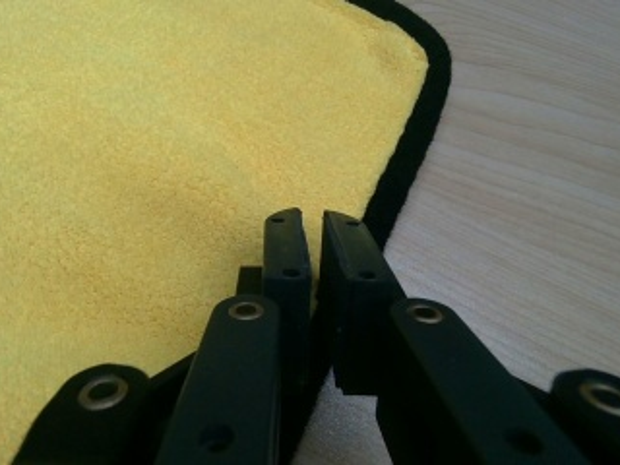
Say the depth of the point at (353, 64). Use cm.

That's 16.0 cm.

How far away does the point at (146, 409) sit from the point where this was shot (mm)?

About 54 mm.

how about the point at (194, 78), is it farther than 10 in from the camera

No

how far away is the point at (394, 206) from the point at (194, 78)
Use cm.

About 7.5 cm.

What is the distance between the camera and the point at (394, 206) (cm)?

The point at (394, 206) sits about 13.0 cm away.

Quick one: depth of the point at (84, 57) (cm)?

Around 12.7 cm.

